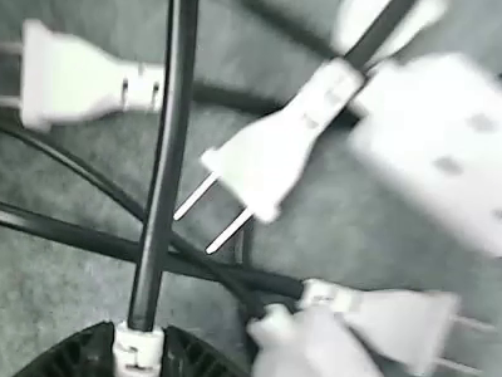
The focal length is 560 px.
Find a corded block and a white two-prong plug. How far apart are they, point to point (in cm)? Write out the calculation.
Corded block: at (446, 132), depth ≈ 13.4 cm
White two-prong plug: at (72, 82), depth ≈ 13.4 cm
Offset in the image plane ≈ 8.9 cm
Depth offset = 13.4 - 13.4 = 0.0 cm
Straight-line distance = sqrt(offset in the image plane^2 + depth offset^2) = sqrt(8.9^2 + 0.0^2) = 8.9 cm
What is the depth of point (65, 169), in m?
0.149
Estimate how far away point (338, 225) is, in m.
0.158
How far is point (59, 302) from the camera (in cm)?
15.3
